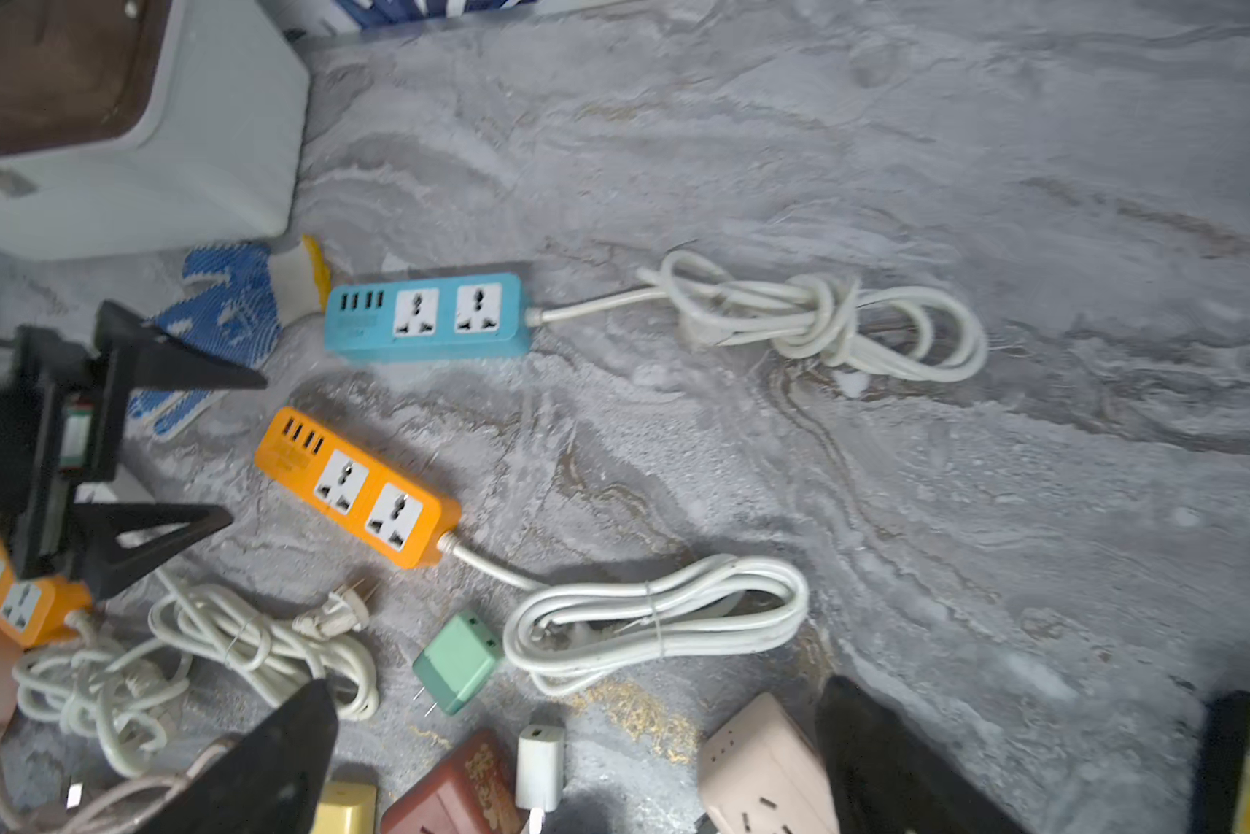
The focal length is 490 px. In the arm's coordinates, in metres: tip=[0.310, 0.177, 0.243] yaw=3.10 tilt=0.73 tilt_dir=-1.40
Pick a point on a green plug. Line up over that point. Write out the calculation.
Green plug: at (456, 663)
Going straight down, the gripper lands at: (653, 612)
Offset right in the picture ≈ -0.127 m
Offset up in the picture ≈ -0.032 m
Picture right, in the arm's axes = (cos(yaw), sin(yaw)) = (cos(3.10), sin(3.10)) = (-0.999, 0.042)
Picture up, in the arm's axes = (-sin(yaw), cos(yaw)) = (-0.042, -0.999)
Move = offset right × picture right + offset up × picture up = -0.127 × (-0.999, 0.042) + (-0.032) × (-0.042, -0.999) = (0.128, 0.027) m
Goal = tip + move = (0.310, 0.177) + (0.128, 0.027) = (0.438, 0.204) m
Length of the move = √(0.128² + 0.027²) = 0.131 m
Already lined up (within 0.02 m)? 0.131 ≥ 0.02, so no
